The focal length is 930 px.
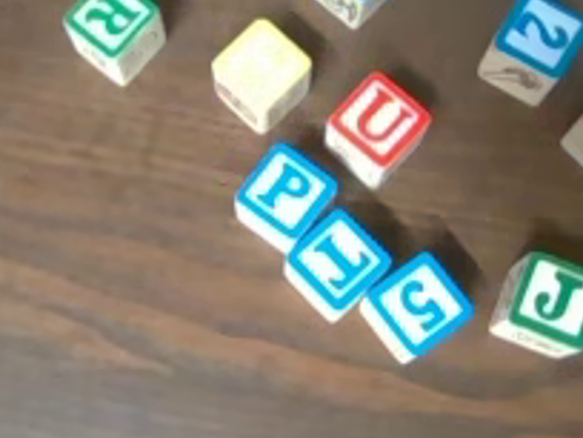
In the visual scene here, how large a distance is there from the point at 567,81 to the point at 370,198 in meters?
0.10

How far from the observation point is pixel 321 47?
0.41 metres

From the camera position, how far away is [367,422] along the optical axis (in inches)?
14.74

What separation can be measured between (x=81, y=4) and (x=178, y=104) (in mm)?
59

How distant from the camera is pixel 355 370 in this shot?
379 millimetres

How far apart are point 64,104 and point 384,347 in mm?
173

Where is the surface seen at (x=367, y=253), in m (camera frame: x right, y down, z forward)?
(0.028, 0.013, 0.360)

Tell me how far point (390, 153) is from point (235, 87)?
6.7cm

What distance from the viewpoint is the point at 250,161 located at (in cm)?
39.9

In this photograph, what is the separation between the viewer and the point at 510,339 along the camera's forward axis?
1.242ft

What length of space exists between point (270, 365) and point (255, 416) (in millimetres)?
22

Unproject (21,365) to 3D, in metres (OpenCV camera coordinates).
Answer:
(-0.113, 0.061, 0.376)

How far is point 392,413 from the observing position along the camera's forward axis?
1.231ft

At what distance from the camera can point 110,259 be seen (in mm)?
388

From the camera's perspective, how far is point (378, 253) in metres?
0.36

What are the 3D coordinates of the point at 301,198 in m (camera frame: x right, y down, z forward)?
(0.003, -0.008, 0.365)

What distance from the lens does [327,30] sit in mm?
415

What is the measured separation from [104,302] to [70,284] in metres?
0.02

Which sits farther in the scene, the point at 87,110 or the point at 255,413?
the point at 87,110
